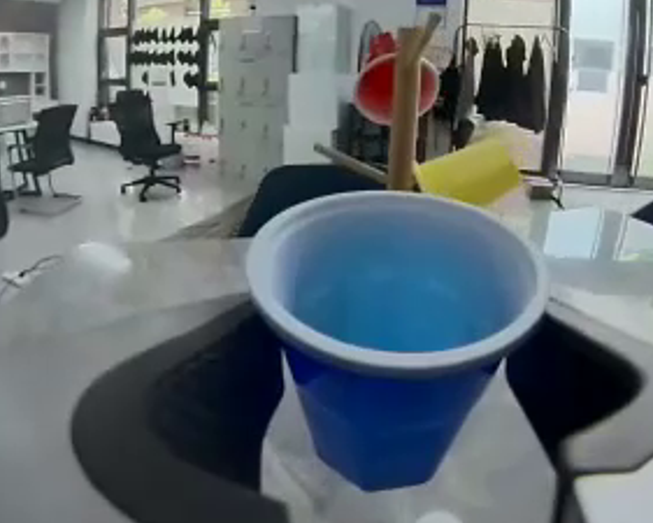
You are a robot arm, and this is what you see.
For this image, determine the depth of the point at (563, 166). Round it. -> That's 3.02 m.
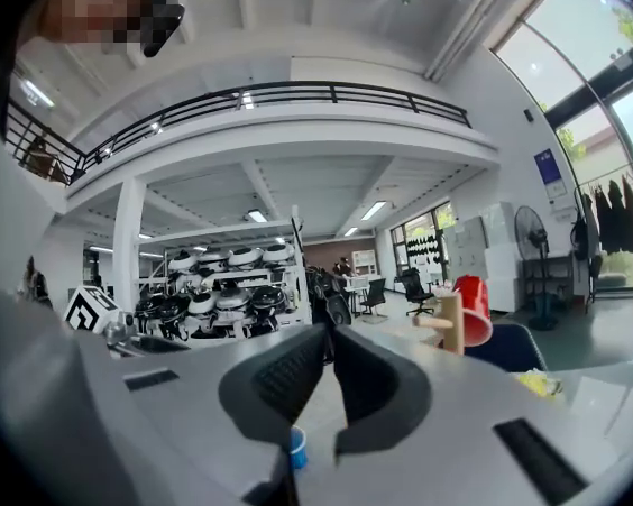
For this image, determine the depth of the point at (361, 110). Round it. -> That's 1.47 m.
